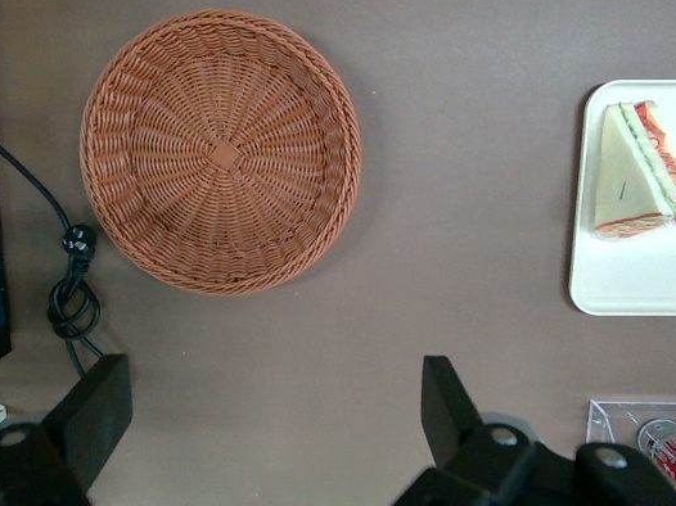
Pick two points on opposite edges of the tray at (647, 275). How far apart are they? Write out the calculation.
Actual size: about 26.5 cm
Opposite edges: (647, 80), (647, 315)
Apparent size = 315 - 80 = 235 px
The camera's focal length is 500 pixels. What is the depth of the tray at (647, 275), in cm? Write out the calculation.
Depth = focal length * actual size / apparent size = 500 * 26.5 / 235 = 56.4 cm
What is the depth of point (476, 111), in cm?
54.7
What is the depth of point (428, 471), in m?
0.087
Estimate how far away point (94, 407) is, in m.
0.125
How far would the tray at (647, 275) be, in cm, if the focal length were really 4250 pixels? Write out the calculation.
Depth = focal length * actual size / apparent size = 4250 * 26.5 / 235 = 479.3 cm
